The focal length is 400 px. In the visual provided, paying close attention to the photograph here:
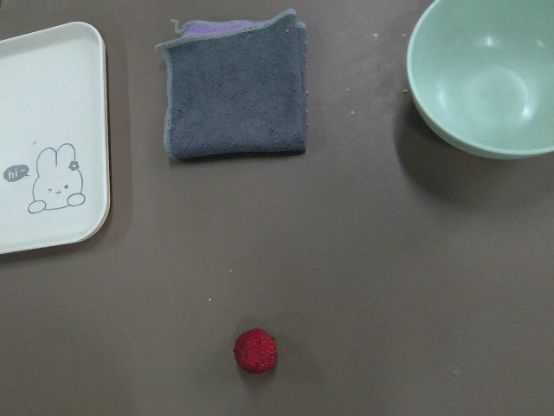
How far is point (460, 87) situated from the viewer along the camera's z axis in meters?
0.31

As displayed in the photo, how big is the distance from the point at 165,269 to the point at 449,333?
0.747 feet

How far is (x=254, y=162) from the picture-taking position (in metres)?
0.34

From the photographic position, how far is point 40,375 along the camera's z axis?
1.119ft

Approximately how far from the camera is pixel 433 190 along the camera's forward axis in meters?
0.31

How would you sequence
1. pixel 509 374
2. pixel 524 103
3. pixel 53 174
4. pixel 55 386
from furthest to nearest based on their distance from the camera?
pixel 53 174 > pixel 55 386 > pixel 524 103 > pixel 509 374

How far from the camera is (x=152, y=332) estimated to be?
330 mm

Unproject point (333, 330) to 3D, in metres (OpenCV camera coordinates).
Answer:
(0.042, 0.094, 0.304)

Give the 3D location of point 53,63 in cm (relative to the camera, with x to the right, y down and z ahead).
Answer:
(-22.8, -14.5, 40.5)

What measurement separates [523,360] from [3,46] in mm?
553

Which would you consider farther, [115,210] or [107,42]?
[107,42]

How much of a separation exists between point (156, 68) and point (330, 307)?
10.67 inches

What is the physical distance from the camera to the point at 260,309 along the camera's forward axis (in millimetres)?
317

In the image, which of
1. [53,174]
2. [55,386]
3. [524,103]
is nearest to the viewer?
[524,103]

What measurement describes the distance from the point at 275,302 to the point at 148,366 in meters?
0.12

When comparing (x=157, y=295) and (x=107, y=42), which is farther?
(x=107, y=42)

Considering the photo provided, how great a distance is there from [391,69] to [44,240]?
0.34 metres

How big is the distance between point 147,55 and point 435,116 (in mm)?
271

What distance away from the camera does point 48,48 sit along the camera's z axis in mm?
410

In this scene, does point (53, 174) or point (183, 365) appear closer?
point (183, 365)

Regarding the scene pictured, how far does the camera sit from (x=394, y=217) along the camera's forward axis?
312 mm

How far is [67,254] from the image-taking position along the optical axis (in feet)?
1.18

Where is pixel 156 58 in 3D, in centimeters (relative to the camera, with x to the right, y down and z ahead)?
(-11.7, -14.2, 38.4)
